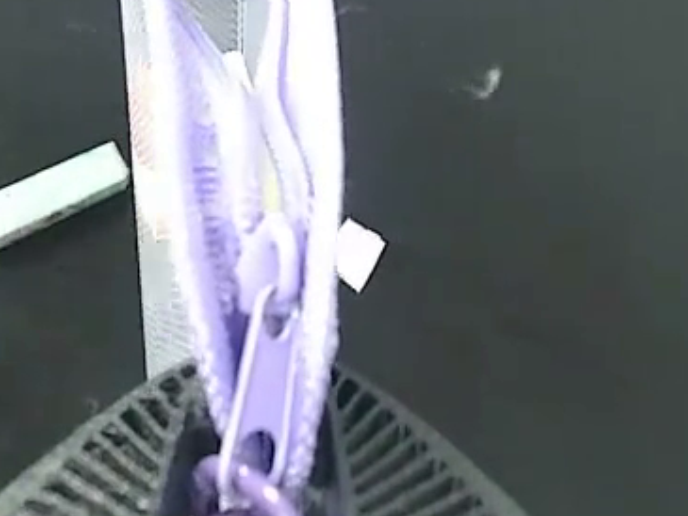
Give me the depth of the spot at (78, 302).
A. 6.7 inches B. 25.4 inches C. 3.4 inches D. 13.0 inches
D. 13.0 inches
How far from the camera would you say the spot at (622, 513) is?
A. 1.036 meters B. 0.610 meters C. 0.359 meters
C. 0.359 meters
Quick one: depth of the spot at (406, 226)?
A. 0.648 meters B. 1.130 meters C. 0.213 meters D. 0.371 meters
D. 0.371 meters
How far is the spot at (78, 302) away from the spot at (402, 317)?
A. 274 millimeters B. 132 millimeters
B. 132 millimeters
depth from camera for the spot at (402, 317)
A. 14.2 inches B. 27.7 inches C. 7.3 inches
A. 14.2 inches
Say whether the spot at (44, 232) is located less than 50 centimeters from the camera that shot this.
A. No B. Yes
B. Yes
